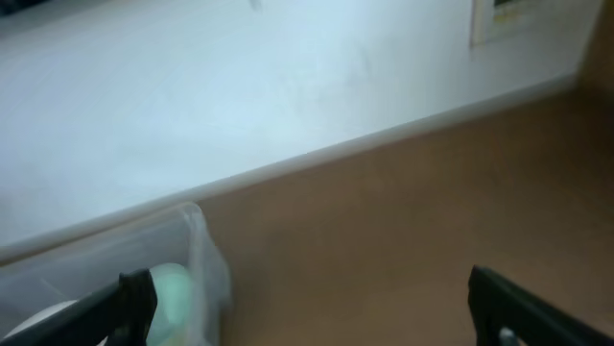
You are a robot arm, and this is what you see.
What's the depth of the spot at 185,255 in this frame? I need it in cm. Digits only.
51.1
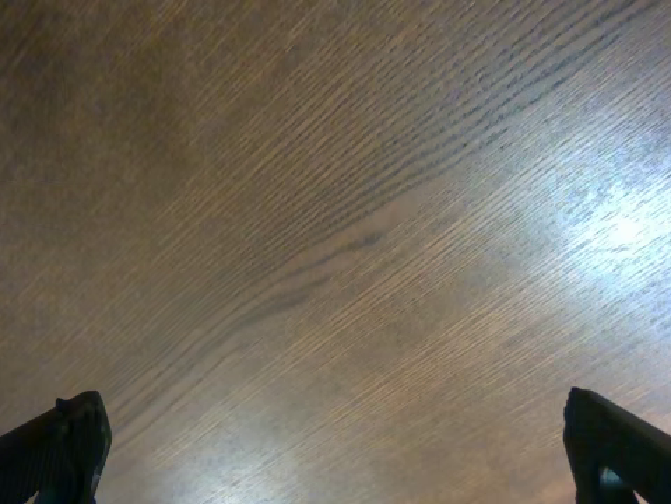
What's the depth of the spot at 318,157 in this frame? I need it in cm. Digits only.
21.4
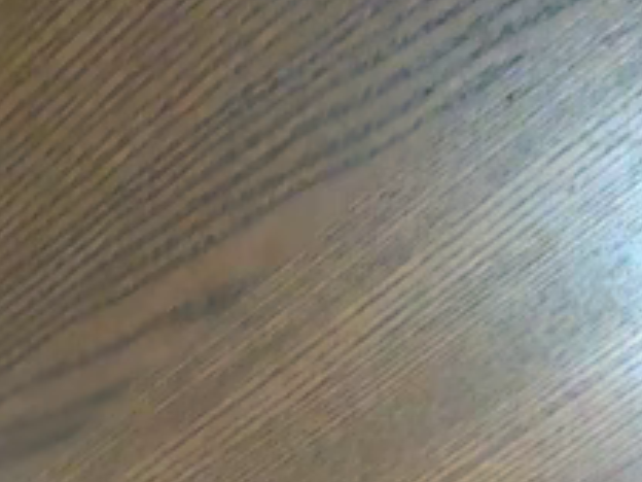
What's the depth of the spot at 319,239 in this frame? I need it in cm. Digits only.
23.0
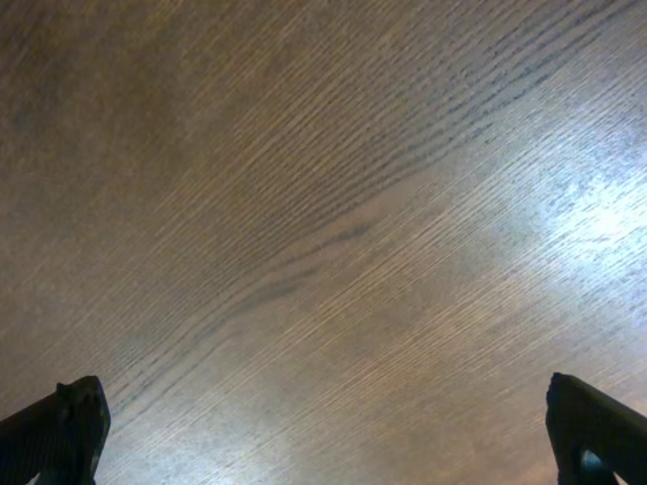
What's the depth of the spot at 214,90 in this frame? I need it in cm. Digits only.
20.1
